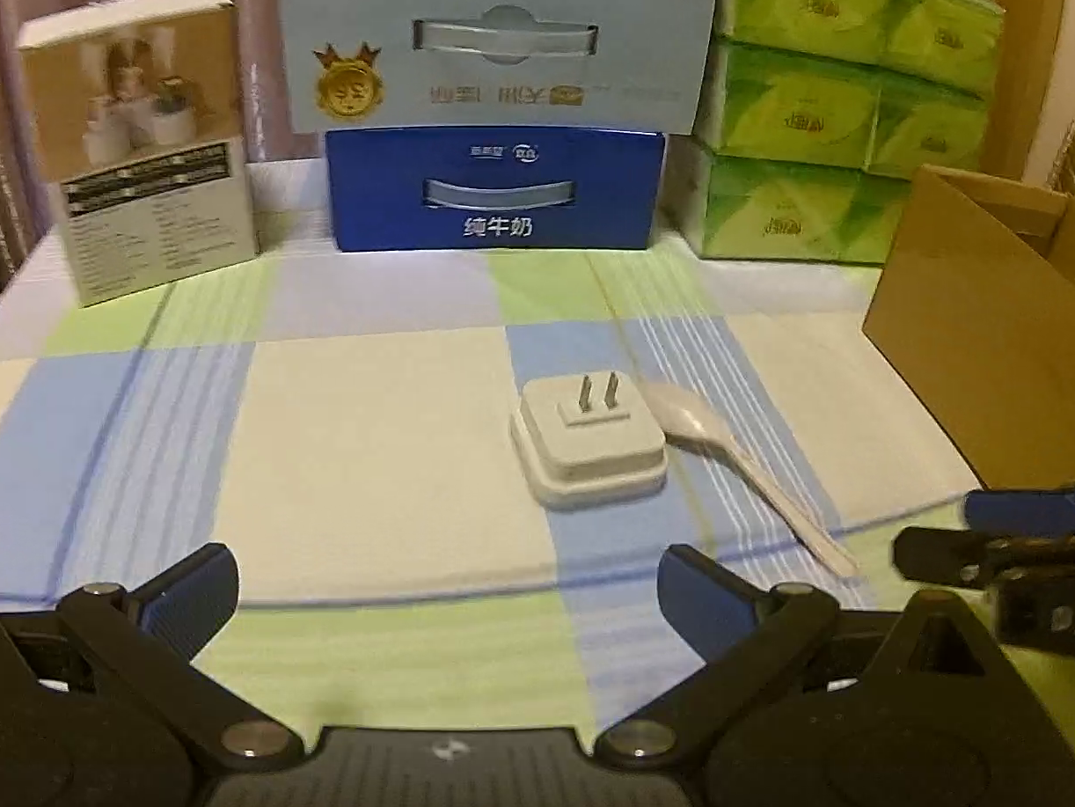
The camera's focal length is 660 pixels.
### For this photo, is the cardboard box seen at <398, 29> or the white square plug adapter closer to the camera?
the white square plug adapter

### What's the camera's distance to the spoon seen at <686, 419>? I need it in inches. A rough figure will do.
roughly 12 inches

